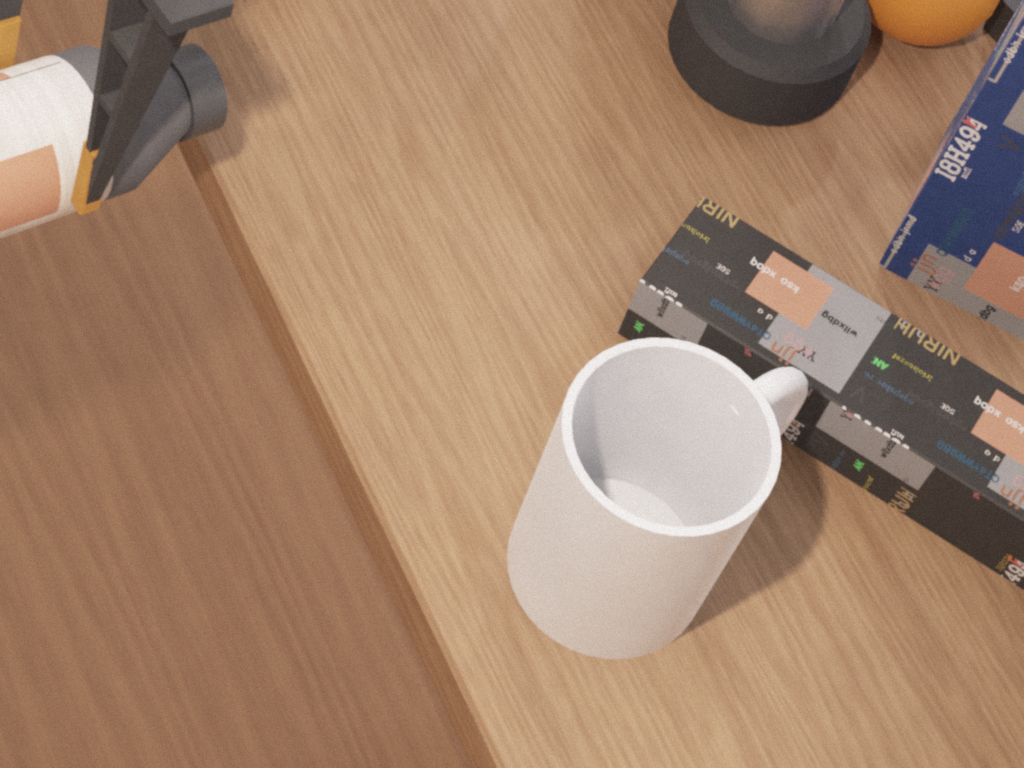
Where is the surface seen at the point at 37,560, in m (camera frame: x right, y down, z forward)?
(-0.326, 0.121, 1.529)

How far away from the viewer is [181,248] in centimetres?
167.5

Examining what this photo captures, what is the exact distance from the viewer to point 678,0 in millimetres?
881

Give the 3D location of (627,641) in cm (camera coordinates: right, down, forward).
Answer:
(3.9, 8.6, 74.3)

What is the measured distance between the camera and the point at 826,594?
783 mm

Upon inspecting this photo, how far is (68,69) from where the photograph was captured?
0.695 meters

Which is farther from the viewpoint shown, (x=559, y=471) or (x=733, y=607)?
(x=733, y=607)

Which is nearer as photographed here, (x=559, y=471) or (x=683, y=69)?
(x=559, y=471)

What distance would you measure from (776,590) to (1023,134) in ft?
0.591

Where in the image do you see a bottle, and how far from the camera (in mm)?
(61, 125), 685 mm

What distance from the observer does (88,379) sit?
1605 millimetres

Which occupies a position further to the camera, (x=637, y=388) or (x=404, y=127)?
(x=404, y=127)

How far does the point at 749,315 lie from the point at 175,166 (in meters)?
0.993

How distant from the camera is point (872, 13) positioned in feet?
2.942

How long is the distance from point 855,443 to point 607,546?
0.454 ft

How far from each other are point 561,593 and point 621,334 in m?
0.128

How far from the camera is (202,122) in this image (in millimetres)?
728

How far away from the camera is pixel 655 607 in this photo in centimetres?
72.1
